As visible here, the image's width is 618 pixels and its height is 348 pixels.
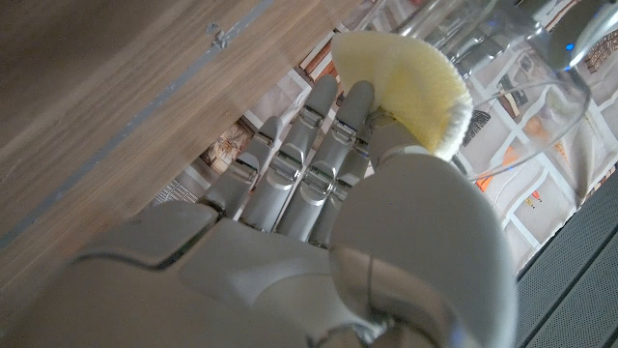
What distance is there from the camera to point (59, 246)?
345mm

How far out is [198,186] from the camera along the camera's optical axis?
0.531 metres

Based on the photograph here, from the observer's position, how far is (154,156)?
35.7 centimetres

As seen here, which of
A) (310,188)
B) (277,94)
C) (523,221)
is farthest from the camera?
(523,221)

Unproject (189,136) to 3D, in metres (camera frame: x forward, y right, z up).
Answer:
(0.403, -0.232, 0.078)

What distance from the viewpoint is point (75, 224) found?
0.333 m

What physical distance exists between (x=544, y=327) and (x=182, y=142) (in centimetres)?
168.1

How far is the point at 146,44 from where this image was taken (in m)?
0.196

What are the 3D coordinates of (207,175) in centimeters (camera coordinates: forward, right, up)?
(53.0, -26.2, 1.4)

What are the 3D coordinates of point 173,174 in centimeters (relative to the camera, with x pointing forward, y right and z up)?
(48.3, -31.4, 1.5)

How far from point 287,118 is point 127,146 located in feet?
1.086

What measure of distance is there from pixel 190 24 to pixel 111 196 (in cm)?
30.2

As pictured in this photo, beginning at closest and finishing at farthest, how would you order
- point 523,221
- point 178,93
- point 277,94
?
point 178,93, point 277,94, point 523,221

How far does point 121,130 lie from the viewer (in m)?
0.254

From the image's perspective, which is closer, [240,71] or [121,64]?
[121,64]

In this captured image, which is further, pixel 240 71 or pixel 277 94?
pixel 277 94

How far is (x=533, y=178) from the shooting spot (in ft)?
2.065

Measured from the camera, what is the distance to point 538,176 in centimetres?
63.0

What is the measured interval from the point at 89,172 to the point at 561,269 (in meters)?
1.894

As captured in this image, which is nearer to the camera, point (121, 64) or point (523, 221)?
point (121, 64)

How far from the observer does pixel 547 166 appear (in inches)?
24.83

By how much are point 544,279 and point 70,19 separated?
185.2 centimetres

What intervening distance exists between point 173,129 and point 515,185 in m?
0.866
